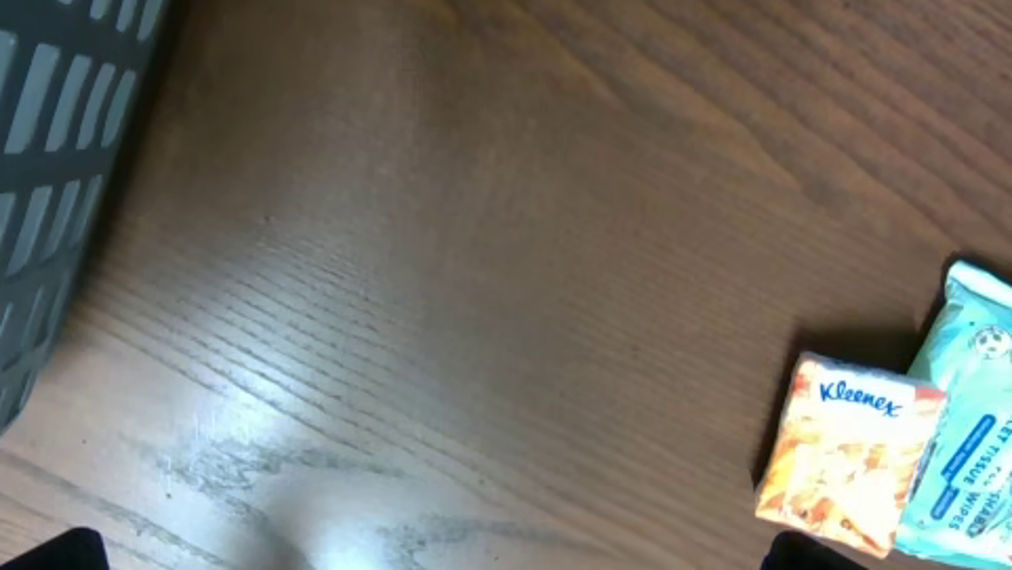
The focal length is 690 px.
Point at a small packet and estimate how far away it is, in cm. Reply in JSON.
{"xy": [861, 413], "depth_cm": 28.1}
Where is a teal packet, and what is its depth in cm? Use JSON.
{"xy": [1006, 356], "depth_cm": 28.2}
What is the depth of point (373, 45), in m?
0.270
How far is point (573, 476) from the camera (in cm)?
31.5
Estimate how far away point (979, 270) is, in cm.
29.1
